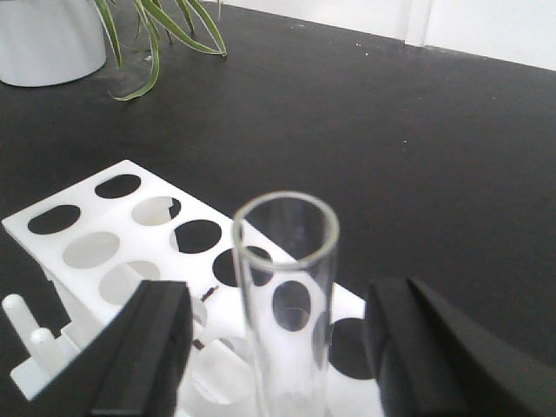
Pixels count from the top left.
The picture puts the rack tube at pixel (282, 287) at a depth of 93 millimeters.
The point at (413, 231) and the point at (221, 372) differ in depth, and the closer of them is the point at (221, 372).
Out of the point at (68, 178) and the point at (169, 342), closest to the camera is the point at (169, 342).
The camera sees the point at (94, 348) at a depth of 82 millimeters.
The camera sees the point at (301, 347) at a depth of 103 millimeters.
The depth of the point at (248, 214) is 120 millimeters.
